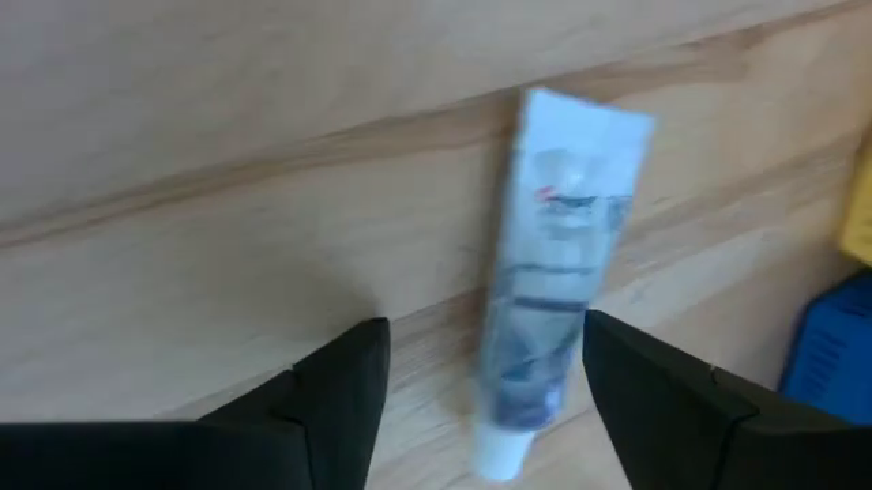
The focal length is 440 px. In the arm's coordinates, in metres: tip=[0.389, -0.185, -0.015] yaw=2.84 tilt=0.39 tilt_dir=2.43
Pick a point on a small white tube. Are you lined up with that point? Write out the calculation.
Small white tube: pixel (553, 272)
Going straight down, the gripper lands at: (480, 326)
Offset right in the image ≈ 0.012 m
Offset up in the image ≈ 0.018 m
Image right, in the arm's axes = (cos(yaw), sin(yaw)) = (cos(2.84), sin(2.84)) = (-0.955, 0.297)
Image up, in the arm's axes = (-sin(yaw), cos(yaw)) = (-0.297, -0.955)
Move = offset right · image right + offset up · image up = 0.012 · (-0.955, 0.297) + 0.018 · (-0.297, -0.955) = (-0.017, -0.014) m
Goal = tip + move = (0.389, -0.185) + (-0.017, -0.014) = (0.372, -0.199) m
Distance to move = √((-0.017)² + (-0.014)²) = 0.022 m
Lined up (within 0.02 m)? 0.022 ≥ 0.02, so no
